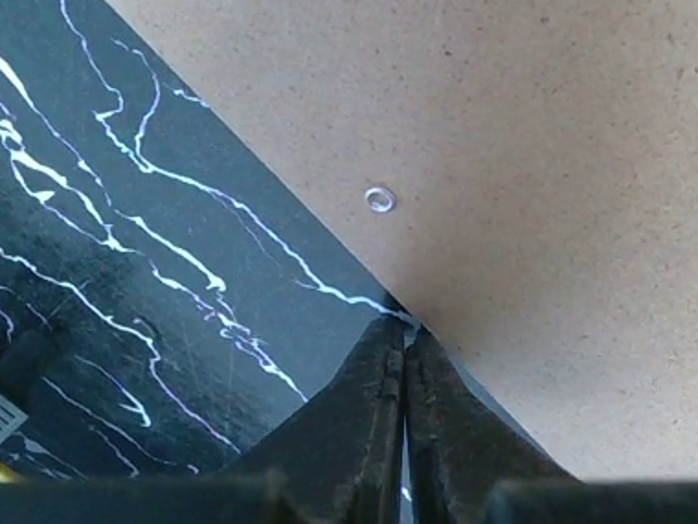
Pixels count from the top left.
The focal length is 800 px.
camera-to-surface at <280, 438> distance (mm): 92
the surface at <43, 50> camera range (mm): 128
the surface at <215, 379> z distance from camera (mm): 182
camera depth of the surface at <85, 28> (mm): 121
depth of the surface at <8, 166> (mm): 152
